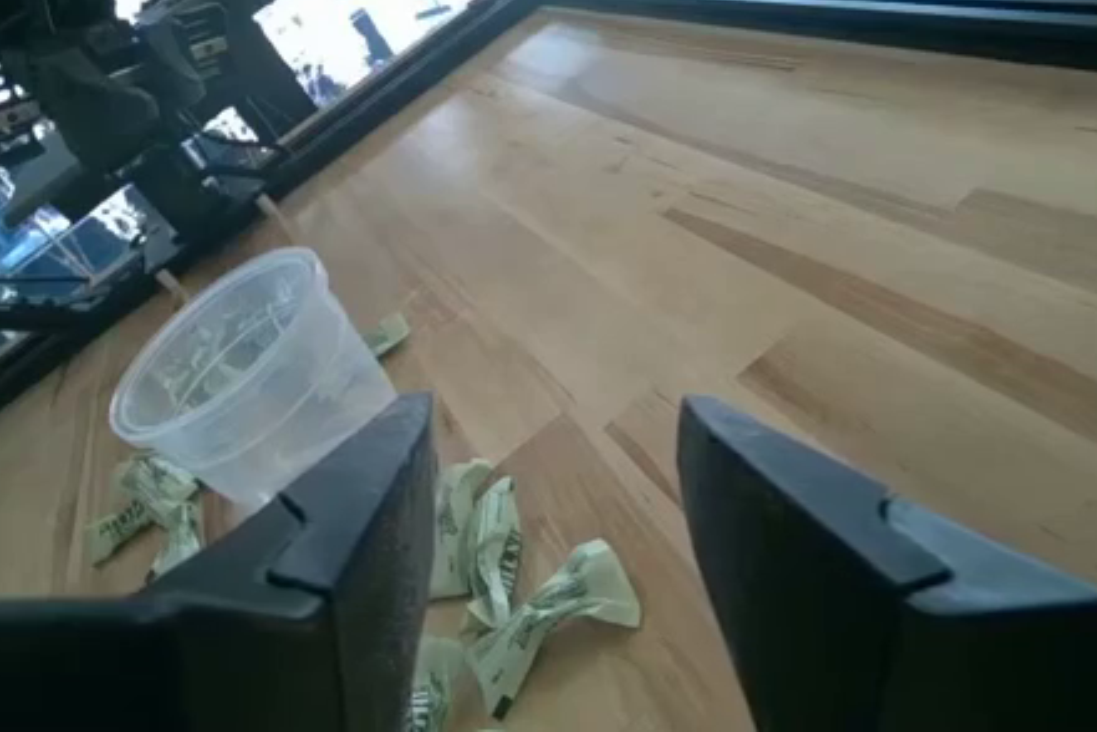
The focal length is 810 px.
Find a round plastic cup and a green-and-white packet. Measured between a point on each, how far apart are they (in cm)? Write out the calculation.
Round plastic cup: at (254, 382), depth ~ 28.0 cm
Green-and-white packet: at (585, 591), depth ~ 24.0 cm
Difference in the image plane ~ 12.4 cm
Depth difference = 28.0 - 24.0 = 4.0 cm
Total distance = sqrt(difference in the image plane**2 + depth difference**2) = sqrt(12.4**2 + 4.0**2) = 13.0 cm
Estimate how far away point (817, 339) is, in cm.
28.0
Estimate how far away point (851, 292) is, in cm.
28.8
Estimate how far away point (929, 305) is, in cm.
26.6
